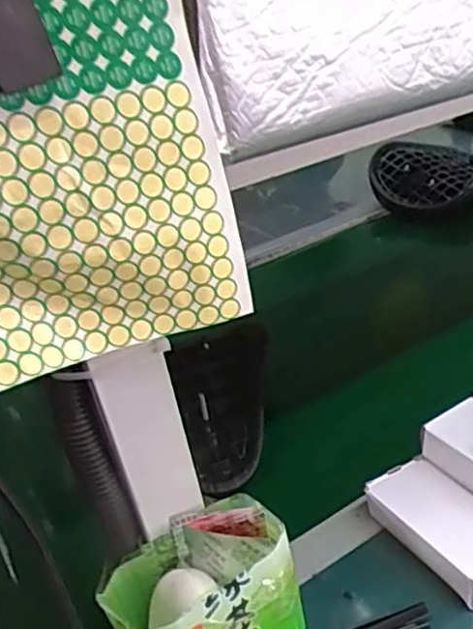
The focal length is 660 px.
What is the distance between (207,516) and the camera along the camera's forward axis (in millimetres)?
406

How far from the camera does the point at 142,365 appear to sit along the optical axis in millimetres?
354

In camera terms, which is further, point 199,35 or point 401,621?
point 401,621

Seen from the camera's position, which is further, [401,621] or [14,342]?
[401,621]

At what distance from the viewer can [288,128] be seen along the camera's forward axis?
0.377 metres

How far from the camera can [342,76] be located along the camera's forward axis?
1.265 feet

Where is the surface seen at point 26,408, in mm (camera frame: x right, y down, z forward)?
(-270, 124, 878)

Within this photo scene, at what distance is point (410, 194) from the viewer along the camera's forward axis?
1206 millimetres

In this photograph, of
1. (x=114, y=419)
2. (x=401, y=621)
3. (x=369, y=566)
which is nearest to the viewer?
(x=114, y=419)

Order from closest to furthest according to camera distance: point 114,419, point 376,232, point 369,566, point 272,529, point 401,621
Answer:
point 114,419 < point 272,529 < point 401,621 < point 369,566 < point 376,232

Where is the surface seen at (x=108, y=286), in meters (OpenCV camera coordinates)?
(-0.059, -0.012, 0.321)

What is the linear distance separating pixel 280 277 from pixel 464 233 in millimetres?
443

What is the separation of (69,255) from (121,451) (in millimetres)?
125

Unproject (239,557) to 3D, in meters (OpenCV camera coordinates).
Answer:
(0.002, 0.144, 0.381)

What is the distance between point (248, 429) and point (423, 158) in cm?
83.4

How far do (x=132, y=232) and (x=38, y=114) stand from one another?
60 mm

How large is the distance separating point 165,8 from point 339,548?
0.413 meters

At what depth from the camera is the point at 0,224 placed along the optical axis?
0.289 meters

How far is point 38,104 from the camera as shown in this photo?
28.9cm

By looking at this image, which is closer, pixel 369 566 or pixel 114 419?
pixel 114 419

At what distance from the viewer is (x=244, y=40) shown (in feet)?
1.143

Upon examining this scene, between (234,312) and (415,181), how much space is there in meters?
0.973

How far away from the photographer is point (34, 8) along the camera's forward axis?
0.895 ft
